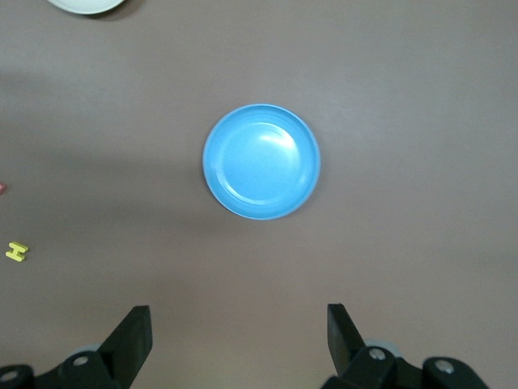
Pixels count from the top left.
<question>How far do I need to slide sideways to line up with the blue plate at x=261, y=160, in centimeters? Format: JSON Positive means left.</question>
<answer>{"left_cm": -1.7}</answer>
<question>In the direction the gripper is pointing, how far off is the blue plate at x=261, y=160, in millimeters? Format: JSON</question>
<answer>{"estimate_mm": 398}</answer>
